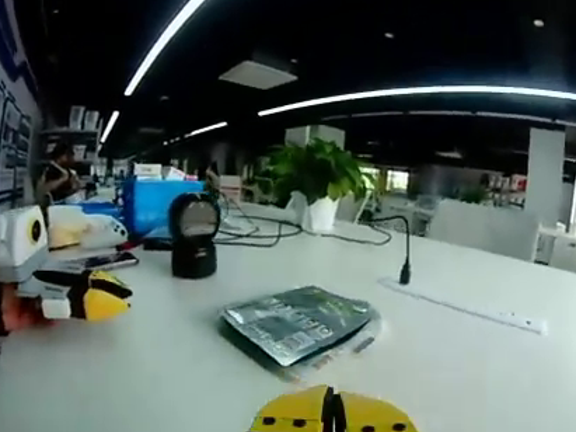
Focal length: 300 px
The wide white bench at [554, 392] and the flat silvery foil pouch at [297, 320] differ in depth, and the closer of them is the wide white bench.
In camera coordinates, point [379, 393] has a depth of 201 mm.
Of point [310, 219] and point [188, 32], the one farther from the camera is point [188, 32].
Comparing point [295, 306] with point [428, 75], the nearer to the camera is point [295, 306].
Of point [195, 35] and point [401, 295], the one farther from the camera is point [195, 35].
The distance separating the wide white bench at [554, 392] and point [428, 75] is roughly 4147 mm.
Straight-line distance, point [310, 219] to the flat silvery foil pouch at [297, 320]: 700 mm.
